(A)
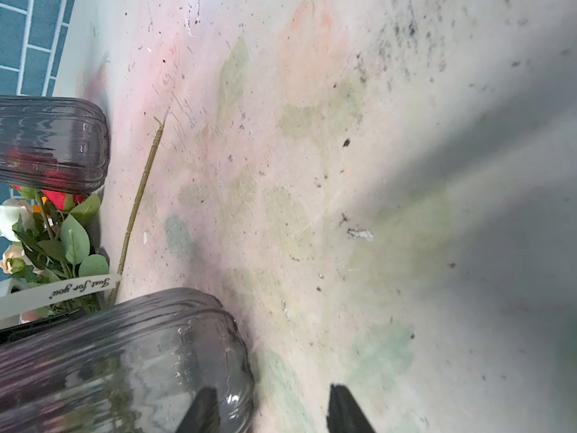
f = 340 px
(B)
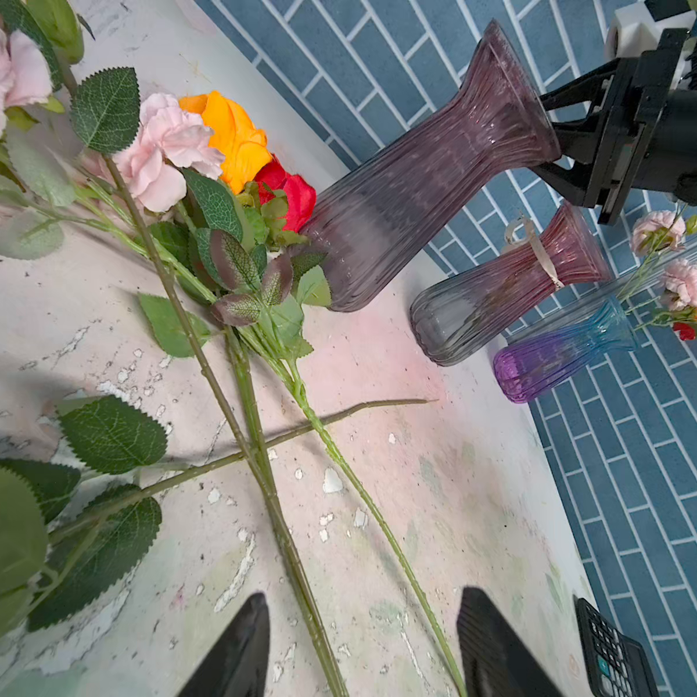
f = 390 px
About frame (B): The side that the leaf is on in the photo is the left.
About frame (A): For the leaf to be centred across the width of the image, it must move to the right.
